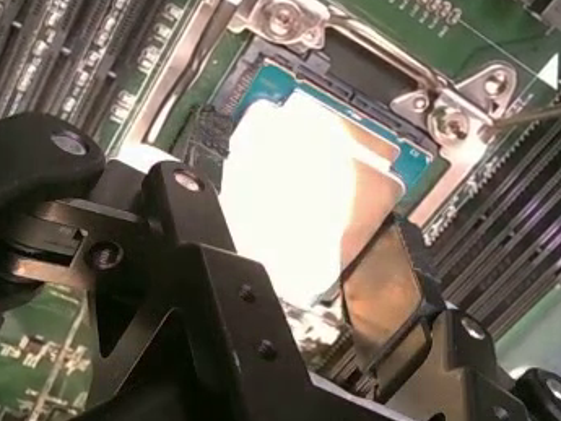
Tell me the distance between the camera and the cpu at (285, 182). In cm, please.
14.2cm.
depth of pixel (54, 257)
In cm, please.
9.9cm.
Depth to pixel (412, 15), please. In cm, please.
13.7cm.
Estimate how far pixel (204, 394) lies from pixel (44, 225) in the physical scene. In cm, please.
3.9cm.
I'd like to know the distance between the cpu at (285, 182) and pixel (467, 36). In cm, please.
5.1cm.
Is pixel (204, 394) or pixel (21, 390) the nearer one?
Pixel (204, 394).
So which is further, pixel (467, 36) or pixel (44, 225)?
Pixel (467, 36).
